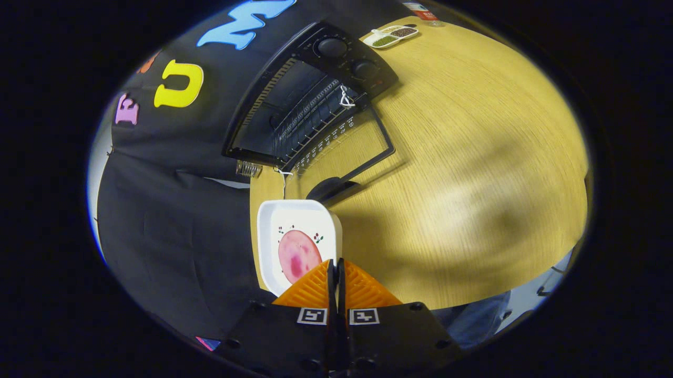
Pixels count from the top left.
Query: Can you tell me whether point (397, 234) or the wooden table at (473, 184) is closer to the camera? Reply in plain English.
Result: That's the wooden table at (473, 184).
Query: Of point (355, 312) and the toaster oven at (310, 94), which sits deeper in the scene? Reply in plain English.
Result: The toaster oven at (310, 94).
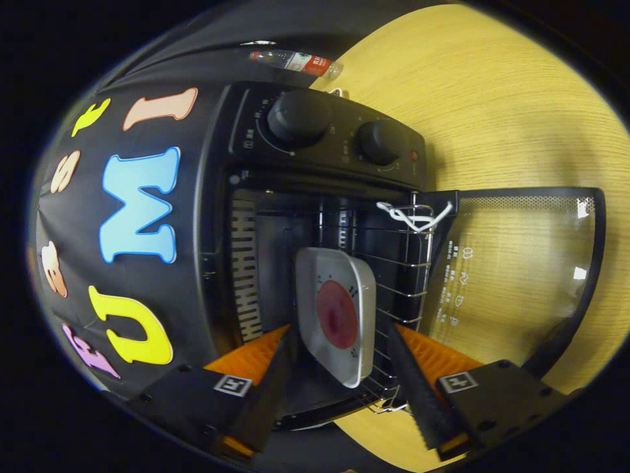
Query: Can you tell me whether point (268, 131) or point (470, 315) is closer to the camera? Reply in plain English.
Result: That's point (268, 131).
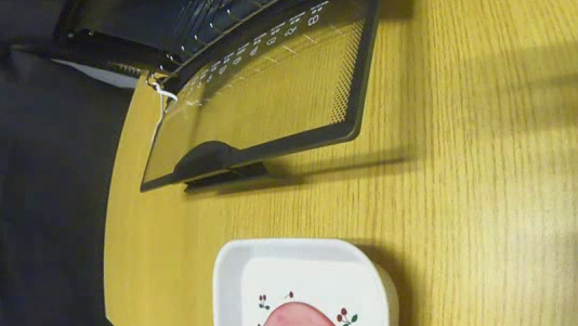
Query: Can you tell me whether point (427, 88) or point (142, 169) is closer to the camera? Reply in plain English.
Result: That's point (427, 88).
